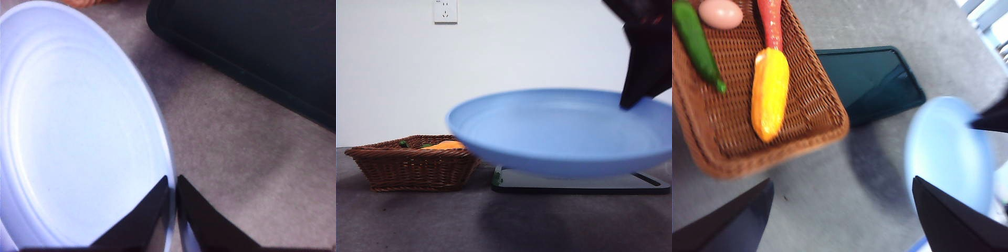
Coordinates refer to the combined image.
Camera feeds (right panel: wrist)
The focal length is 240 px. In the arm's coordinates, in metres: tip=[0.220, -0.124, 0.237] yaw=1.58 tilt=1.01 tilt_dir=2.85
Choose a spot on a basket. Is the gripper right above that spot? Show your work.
Basket: at (709, 141)
Going straight down, the gripper lands at: (768, 241)
Offset right in the picture: about -0.090 m
Offset up in the picture: about 0.092 m
Picture right, in the arm's axes = (cos(yaw), sin(yaw)) = (cos(1.58), sin(1.58)) = (-0.009, 1.000)
Picture up, in the arm's axes = (-sin(yaw), cos(yaw)) = (-1.000, -0.009)
Move = offset right * picture right + offset up * picture up = -0.090 * (-0.009, 1.000) + 0.092 * (-1.000, -0.009) = (-0.091, -0.091) m
Goal = tip + move = (0.220, -0.124) + (-0.091, -0.091) = (0.129, -0.215) m
Length of the move = sqrt((-0.091)^2 + (-0.091)^2) = 0.129 m
Lined up (within 0.02 m)? 0.129 >= 0.02, so no
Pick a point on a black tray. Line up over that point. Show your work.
Black tray: at (874, 79)
Going straight down, the gripper lands at: (768, 241)
Offset right in the picture: about 0.164 m
Offset up in the picture: about 0.319 m
Picture right, in the arm's axes = (cos(yaw), sin(yaw)) = (cos(1.58), sin(1.58)) = (-0.009, 1.000)
Picture up, in the arm's axes = (-sin(yaw), cos(yaw)) = (-1.000, -0.009)
Move = offset right * picture right + offset up * picture up = 0.164 * (-0.009, 1.000) + 0.319 * (-1.000, -0.009) = (-0.320, 0.161) m
Goal = tip + move = (0.220, -0.124) + (-0.320, 0.161) = (-0.100, 0.037) m
Length of the move = sqrt((-0.320)^2 + 0.161^2) = 0.358 m
Lined up before moving (within 0.02 m)? 0.358 >= 0.02, so no
